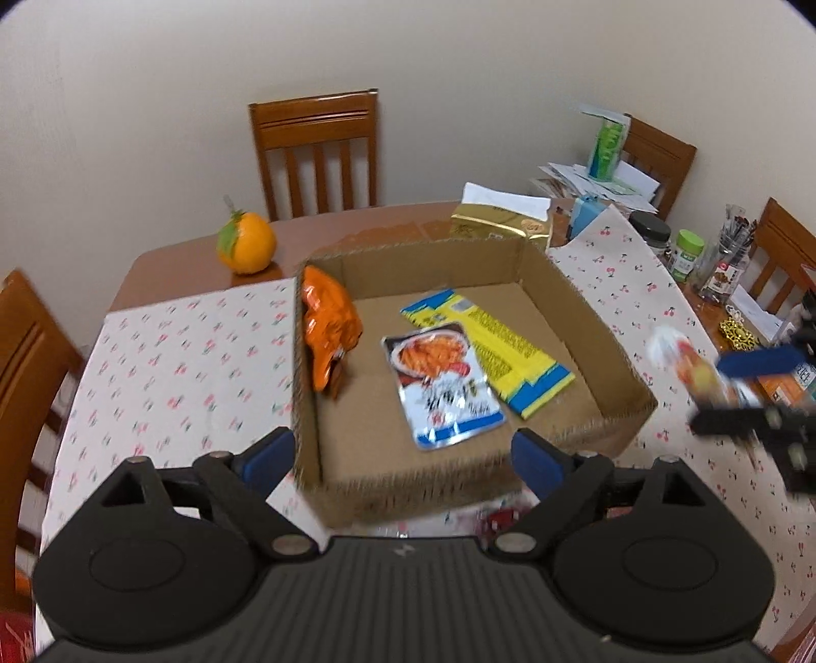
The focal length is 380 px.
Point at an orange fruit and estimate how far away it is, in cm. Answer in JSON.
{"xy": [245, 242], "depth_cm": 42.7}
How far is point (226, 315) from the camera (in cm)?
40.6
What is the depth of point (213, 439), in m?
0.292
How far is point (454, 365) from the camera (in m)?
0.319
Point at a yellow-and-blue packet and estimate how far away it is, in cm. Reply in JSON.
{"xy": [504, 357], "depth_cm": 32.4}
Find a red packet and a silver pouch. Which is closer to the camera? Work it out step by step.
Red packet: pixel (497, 517), depth ≈ 23.5 cm
Silver pouch: pixel (443, 387), depth ≈ 30.4 cm
Depths: 23.5 < 30.4
Closer to the camera: red packet
